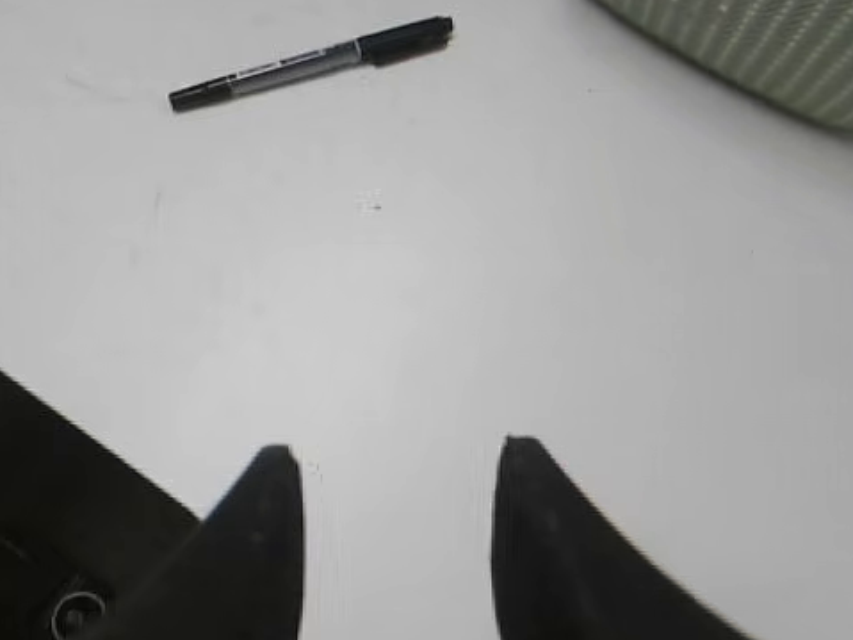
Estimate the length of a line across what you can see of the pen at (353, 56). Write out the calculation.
Real size ≈ 13.5 cm
Edges: (172, 107), (453, 29)
Size in pixels = √((453 − 172)² + (107 − 29)²) = 292 px
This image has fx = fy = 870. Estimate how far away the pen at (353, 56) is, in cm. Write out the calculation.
Depth = focal length × real size / size in pixels = 870 × 13.5 / 292 = 40.2 cm
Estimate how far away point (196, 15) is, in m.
0.412
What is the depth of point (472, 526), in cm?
33.2
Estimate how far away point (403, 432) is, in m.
0.344
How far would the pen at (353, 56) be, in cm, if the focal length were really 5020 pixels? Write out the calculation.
Depth = focal length × real size / size in pixels = 5020 × 13.5 / 292 = 232.1 cm
